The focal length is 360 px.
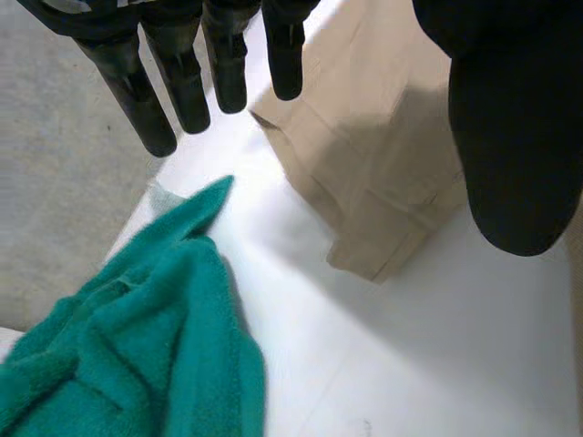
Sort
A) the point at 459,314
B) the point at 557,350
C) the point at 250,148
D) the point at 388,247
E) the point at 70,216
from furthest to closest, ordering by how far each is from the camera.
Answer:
the point at 70,216, the point at 250,148, the point at 388,247, the point at 459,314, the point at 557,350

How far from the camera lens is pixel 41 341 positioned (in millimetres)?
286

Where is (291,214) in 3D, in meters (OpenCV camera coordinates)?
(0.000, -0.005, 0.253)

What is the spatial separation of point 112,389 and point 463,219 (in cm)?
23.2

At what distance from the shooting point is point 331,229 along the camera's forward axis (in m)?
0.217

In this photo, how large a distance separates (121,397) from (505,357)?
8.63 inches

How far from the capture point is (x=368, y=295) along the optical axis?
0.572 ft

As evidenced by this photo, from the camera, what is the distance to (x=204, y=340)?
0.230 metres

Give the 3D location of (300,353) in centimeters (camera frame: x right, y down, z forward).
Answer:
(0.4, 7.0, 18.8)

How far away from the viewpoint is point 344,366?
0.166 metres

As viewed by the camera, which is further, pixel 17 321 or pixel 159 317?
pixel 17 321

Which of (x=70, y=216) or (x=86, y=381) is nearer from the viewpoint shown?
(x=86, y=381)

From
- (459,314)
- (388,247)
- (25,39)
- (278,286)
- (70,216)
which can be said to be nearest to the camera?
(459,314)

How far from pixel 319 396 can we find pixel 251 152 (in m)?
0.244

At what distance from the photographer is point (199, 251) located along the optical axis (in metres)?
0.265

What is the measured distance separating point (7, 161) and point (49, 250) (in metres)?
0.148

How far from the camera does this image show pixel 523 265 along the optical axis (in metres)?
0.133

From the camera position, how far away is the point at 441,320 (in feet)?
0.471

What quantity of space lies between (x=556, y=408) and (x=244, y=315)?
0.567 feet

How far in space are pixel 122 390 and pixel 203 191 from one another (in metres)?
0.188

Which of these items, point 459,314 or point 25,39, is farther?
point 25,39

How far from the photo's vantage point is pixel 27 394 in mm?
224

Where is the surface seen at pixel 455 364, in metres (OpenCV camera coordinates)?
(0.061, 0.054, 0.133)
